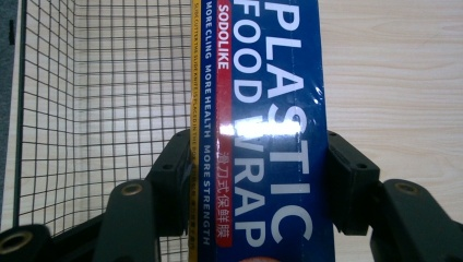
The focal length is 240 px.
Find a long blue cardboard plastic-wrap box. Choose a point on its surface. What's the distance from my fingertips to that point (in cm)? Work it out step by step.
Where the fingertips would meet: at (251, 146), depth ≈ 11.4 cm
Long blue cardboard plastic-wrap box: at (259, 221), depth ≈ 7.8 cm
Ahead = object depth - fingertip depth = 7.8 - 11.4 = -3.6 cm
Right of the fingertips ≈ -0.1 cm
Down from the fingertips ≈ 2.2 cm
Distance = sqrt(ahead^2 + right^2 + down^2) = sqrt((-3.6)^2 + (-0.1)^2 + 2.2^2) = 4.2 cm
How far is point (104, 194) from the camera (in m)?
0.245
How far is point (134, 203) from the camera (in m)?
0.061
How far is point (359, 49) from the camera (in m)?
0.293
